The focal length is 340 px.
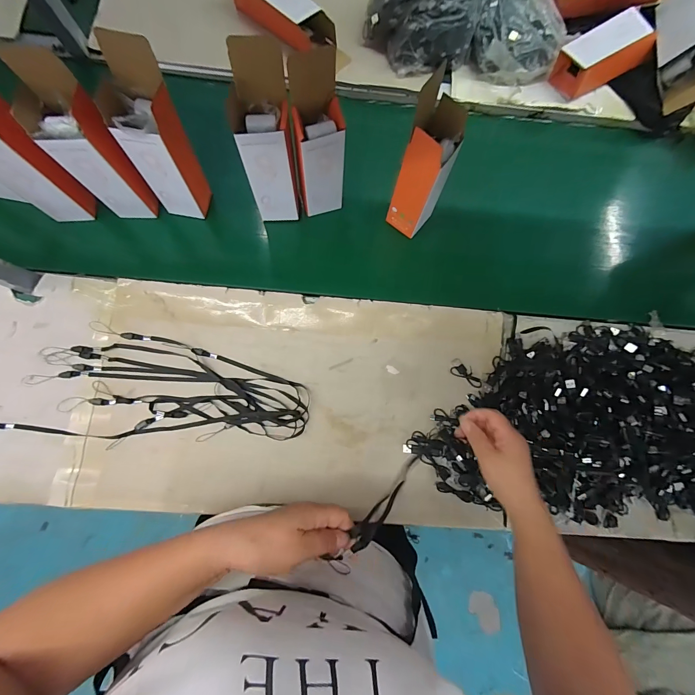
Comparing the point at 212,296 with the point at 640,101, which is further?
the point at 640,101

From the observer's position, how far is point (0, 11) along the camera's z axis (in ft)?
2.007

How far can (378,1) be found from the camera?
1.959 feet

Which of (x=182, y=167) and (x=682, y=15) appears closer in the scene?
(x=182, y=167)

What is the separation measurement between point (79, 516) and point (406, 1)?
1640 millimetres

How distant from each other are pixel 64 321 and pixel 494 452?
65.0cm

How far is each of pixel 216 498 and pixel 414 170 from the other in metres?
0.540

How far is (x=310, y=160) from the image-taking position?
48.0 cm

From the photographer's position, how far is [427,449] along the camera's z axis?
53.9 cm

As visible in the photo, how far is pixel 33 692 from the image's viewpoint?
0.239 metres

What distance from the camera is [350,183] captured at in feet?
2.492

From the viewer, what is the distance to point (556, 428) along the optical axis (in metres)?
0.517

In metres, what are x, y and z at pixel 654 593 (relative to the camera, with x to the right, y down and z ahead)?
(0.593, 0.476, 0.663)

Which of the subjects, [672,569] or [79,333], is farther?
[672,569]

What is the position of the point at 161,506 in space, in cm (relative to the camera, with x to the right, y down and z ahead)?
(-26.5, 22.6, 48.9)

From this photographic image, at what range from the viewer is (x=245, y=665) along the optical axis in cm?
18.9

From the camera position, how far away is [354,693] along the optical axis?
19.2 centimetres

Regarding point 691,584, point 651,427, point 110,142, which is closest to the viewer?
point 110,142

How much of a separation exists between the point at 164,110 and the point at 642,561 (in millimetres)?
1103

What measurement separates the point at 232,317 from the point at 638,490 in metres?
0.688

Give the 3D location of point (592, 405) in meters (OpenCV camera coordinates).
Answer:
(0.378, 0.090, 0.530)

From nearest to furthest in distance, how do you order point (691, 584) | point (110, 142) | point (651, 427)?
1. point (110, 142)
2. point (651, 427)
3. point (691, 584)

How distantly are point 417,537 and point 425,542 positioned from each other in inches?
1.32
